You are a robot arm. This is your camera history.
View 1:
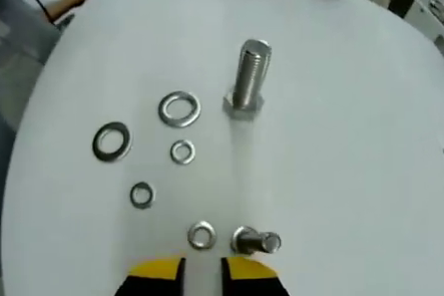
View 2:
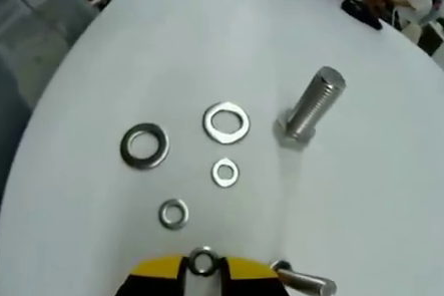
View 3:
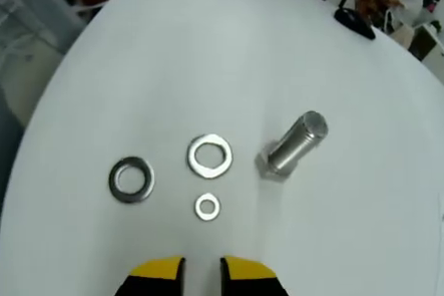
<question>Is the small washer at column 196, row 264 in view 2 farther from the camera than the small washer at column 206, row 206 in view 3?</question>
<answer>no</answer>
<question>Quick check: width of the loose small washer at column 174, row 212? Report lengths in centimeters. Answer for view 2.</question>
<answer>about 1.9 cm</answer>
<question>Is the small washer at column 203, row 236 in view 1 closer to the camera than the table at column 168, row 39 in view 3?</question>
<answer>yes</answer>
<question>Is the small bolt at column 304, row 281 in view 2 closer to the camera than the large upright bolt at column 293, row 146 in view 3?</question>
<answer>yes</answer>
